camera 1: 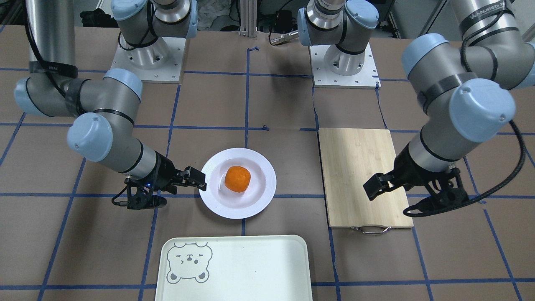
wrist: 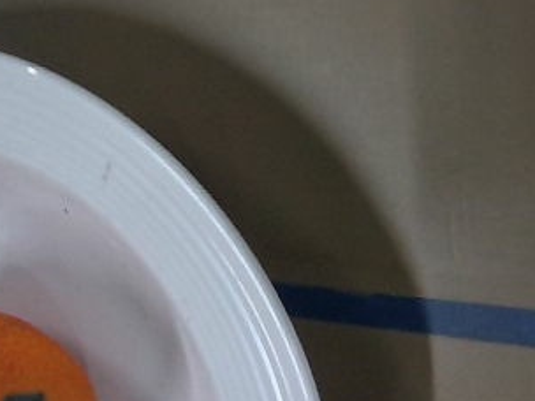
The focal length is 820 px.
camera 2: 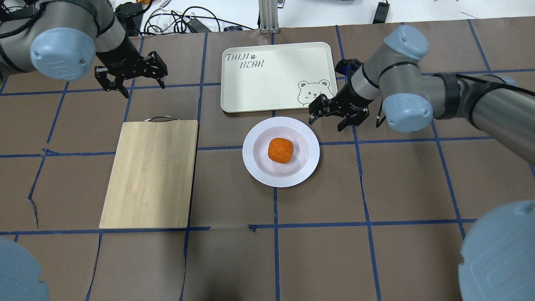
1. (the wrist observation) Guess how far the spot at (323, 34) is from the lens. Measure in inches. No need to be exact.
8
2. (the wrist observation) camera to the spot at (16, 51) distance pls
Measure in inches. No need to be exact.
9
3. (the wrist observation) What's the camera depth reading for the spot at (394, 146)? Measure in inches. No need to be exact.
8
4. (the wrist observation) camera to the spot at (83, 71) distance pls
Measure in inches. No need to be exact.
9
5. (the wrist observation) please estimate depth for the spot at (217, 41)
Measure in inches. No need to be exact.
8
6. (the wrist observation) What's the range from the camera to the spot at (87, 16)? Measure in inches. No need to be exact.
9
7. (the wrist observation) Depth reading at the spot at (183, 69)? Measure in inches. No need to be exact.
9
